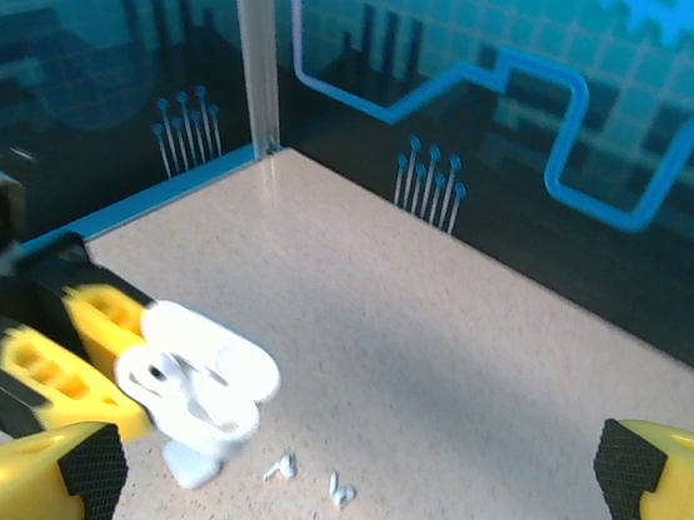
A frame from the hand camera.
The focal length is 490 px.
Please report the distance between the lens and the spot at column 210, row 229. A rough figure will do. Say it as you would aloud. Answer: seventy-seven centimetres
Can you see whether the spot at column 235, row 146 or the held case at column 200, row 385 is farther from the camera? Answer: the spot at column 235, row 146
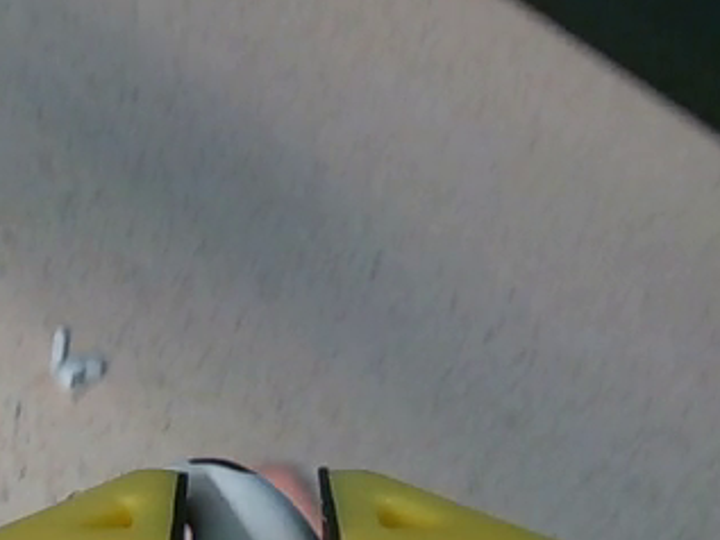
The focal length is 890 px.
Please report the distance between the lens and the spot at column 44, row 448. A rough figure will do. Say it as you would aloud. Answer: thirty-nine centimetres
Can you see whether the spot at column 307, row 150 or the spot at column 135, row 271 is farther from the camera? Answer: the spot at column 307, row 150
